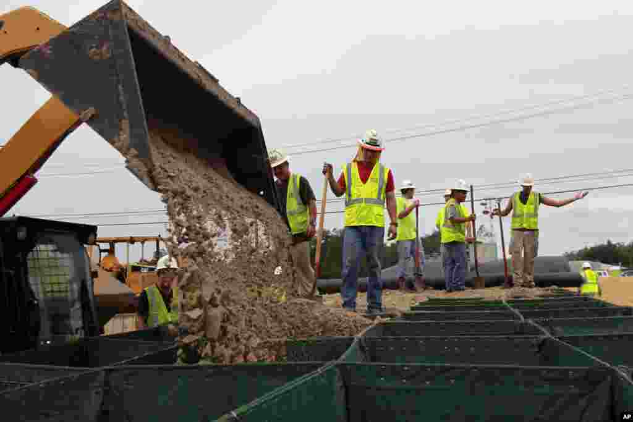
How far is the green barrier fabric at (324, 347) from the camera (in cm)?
321.1
